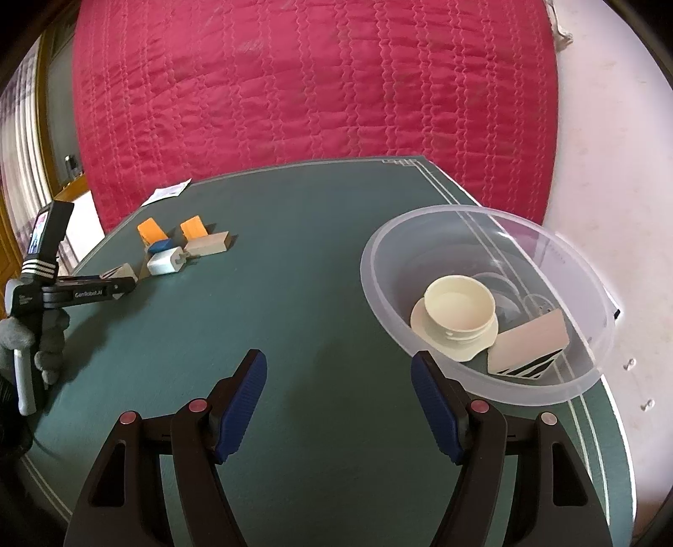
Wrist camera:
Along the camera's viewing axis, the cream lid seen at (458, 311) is 16 cm out.
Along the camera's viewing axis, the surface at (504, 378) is 14 cm out.
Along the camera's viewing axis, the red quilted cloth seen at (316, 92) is 53 cm out.
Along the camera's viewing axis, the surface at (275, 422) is 14 cm out.
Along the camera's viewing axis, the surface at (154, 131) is 55 cm out.
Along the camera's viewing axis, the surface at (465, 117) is 54 cm out.
